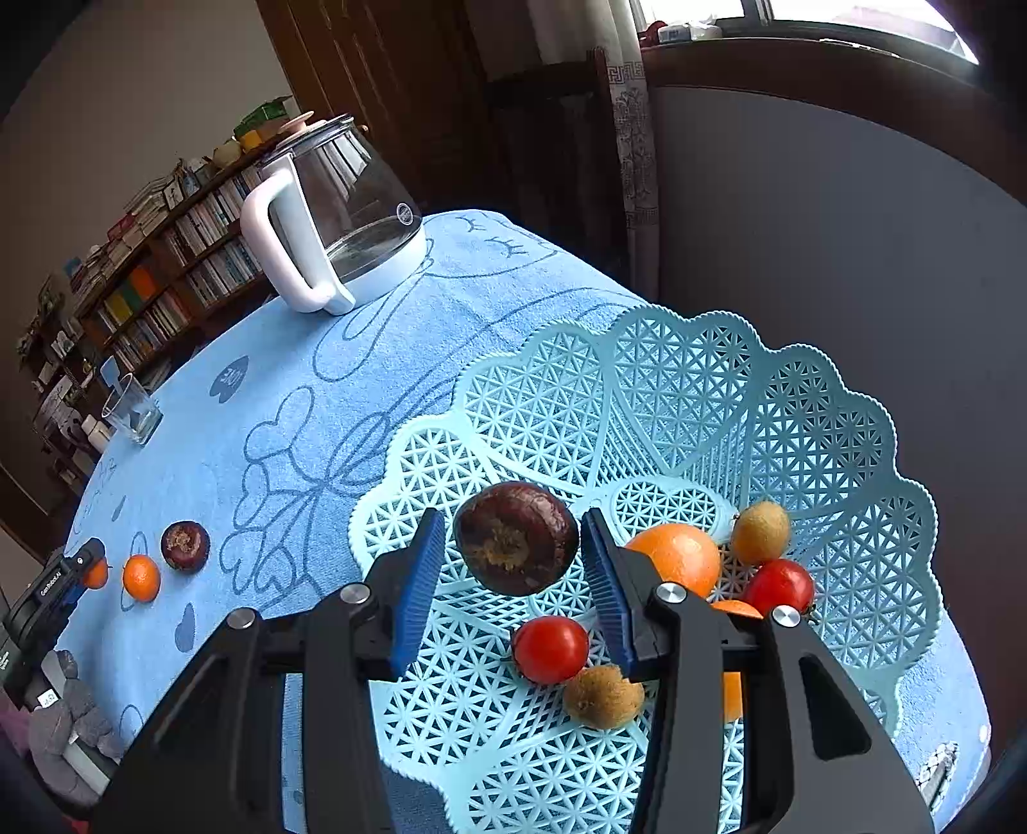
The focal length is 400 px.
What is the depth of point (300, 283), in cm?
29.1
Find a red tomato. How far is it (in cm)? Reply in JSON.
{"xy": [551, 648], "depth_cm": 11.8}
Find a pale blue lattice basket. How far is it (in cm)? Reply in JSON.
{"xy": [835, 411], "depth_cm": 12.2}
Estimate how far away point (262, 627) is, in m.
0.064
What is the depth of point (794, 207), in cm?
47.3
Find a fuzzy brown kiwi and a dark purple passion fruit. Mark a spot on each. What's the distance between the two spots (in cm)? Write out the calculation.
Fuzzy brown kiwi: at (604, 697), depth ≈ 10.2 cm
Dark purple passion fruit: at (515, 537), depth ≈ 11.1 cm
Difference across the image ≈ 6.2 cm
Depth difference = 11.1 - 10.2 = 0.9 cm
Distance = √(difference across the image² + depth difference²) = √(6.2² + 0.9²) = 6.3 cm
